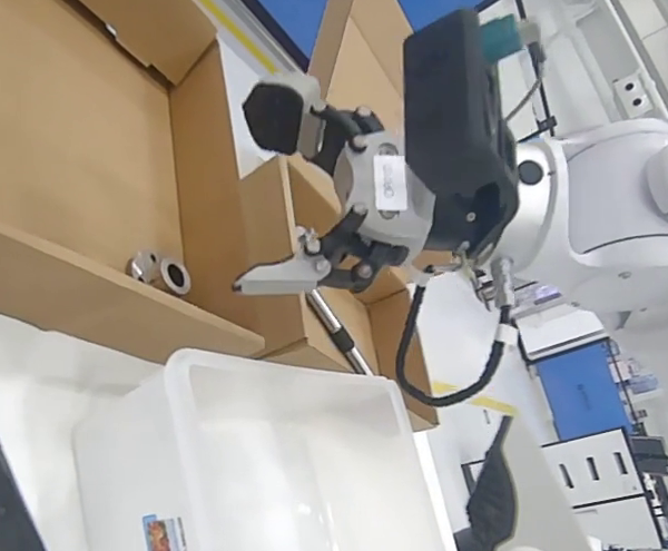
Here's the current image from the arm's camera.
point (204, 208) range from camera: 0.462 m
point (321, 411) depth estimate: 0.507 m
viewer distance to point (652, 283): 0.330 m
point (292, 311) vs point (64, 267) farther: Point (292, 311)
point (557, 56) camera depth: 5.403 m
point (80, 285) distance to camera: 0.269 m
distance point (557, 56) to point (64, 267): 5.827 m
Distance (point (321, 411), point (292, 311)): 0.114 m
